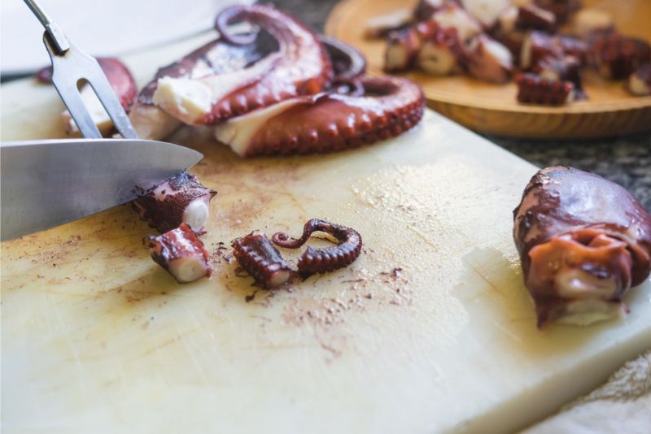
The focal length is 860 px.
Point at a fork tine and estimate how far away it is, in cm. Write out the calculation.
Pixel: (111, 104)
Endpoints: (93, 71), (132, 138)
Span in pixels = √((132 − 93)² + (138 − 71)²) = 78 px
Physical span ≈ 4.8 cm
Distance = focal length × physical span / span in pixels = 860 × 4.8 / 78 = 52.9 cm
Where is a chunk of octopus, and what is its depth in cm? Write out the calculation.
Pixel: (328, 120)
Endpoints: (220, 141), (424, 101)
Span in pixels = √((424 − 220)² + (141 − 101)²) = 208 px
Physical span ≈ 13.9 cm
Distance = focal length × physical span / span in pixels = 860 × 13.9 / 208 = 57.5 cm
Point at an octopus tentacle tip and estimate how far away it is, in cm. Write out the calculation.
Pixel: (326, 253)
Endpoints: (274, 243), (360, 246)
Span in pixels = √((360 − 274)² + (246 − 243)²) = 86 px
Physical span ≈ 4.7 cm
Distance = focal length × physical span / span in pixels = 860 × 4.7 / 86 = 47.0 cm
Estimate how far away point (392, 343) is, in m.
0.44
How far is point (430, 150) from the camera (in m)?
0.58
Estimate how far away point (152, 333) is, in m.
0.45
